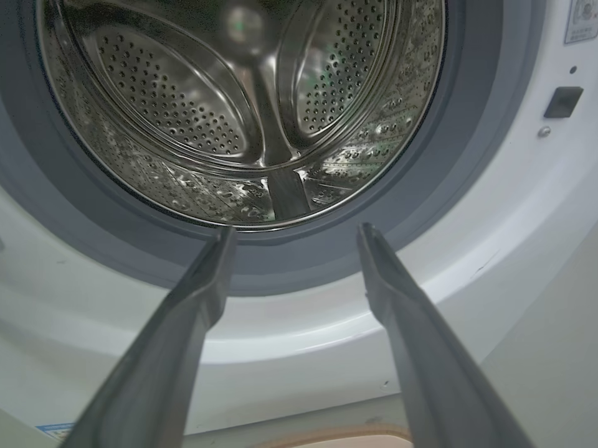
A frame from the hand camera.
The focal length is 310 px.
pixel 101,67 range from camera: 485 mm.
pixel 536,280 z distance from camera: 329 mm.
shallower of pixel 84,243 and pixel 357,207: Pixel 84,243.
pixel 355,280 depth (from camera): 304 mm.
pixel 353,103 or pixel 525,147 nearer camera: Pixel 525,147.
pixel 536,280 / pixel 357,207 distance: 215 mm.
